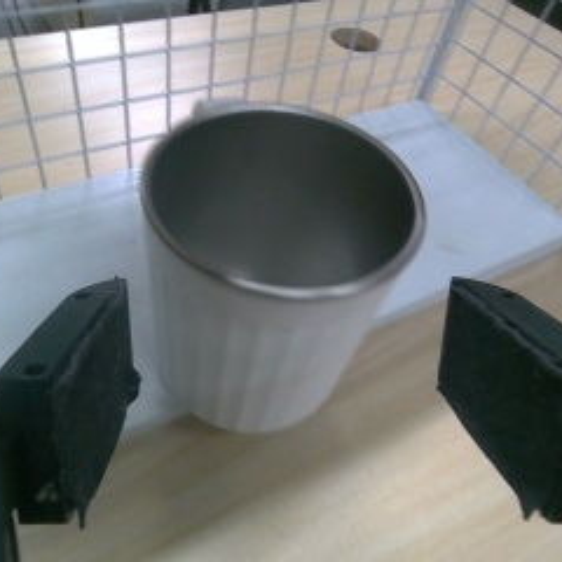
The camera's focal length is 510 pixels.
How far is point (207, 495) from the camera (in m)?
0.207
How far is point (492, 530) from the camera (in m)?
0.212
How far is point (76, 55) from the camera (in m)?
0.402
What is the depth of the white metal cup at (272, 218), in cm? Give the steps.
Real span ≈ 11.6 cm
Edges: (171, 392), (332, 117)
Apparent span = √((332 − 171)² + (392 − 117)²) = 319 px
Distance from the camera = focal length × real span ÷ apparent span = 510 × 11.6 ÷ 319 = 18.5 cm
